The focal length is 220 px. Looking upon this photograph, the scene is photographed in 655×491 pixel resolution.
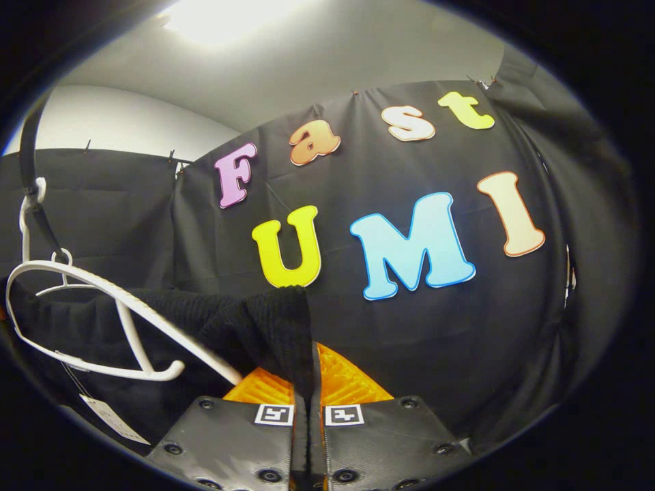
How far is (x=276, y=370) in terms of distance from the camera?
0.091m

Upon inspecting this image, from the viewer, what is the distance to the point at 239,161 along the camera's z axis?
3.017ft

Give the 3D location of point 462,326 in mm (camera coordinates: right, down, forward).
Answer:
(367, 238, 461)

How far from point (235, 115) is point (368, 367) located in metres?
3.445

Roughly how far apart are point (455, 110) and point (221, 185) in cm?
112.3

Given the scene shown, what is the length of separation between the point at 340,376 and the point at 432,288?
51.8 cm

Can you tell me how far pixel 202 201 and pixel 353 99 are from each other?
3.012 feet

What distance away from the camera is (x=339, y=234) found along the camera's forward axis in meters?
0.679

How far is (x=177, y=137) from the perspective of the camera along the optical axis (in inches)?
82.31

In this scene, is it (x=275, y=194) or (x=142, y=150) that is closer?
(x=275, y=194)

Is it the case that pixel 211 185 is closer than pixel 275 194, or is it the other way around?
pixel 275 194

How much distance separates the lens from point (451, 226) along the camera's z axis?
0.536m

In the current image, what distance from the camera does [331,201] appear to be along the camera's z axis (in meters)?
0.717

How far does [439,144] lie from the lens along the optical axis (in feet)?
1.953

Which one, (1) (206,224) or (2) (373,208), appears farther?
(1) (206,224)

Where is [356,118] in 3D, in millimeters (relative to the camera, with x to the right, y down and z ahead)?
(129, -581, 736)

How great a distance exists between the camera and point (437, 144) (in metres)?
0.598
